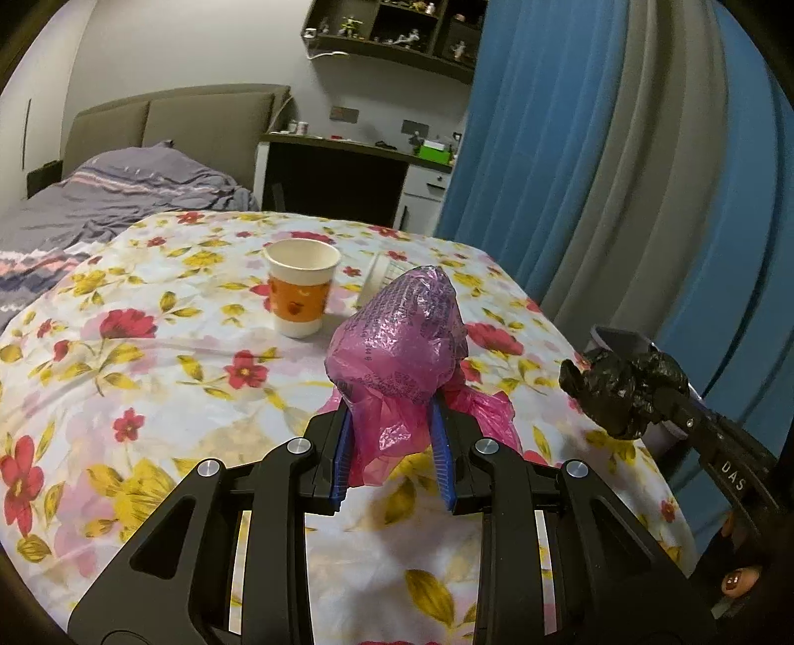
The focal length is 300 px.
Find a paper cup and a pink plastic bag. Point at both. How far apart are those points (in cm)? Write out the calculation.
Paper cup: pixel (296, 307), depth ≈ 26.2 cm
Pink plastic bag: pixel (403, 346), depth ≈ 9.0 cm
Difference across the image ≈ 9.2 cm
Depth difference = 26.2 - 9.0 = 17.2 cm
Total distance = √(difference across the image² + depth difference²) = √(9.2² + 17.2²) = 19.5 cm
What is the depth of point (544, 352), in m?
0.378
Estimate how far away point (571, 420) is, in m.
0.271
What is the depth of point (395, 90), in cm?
150.7
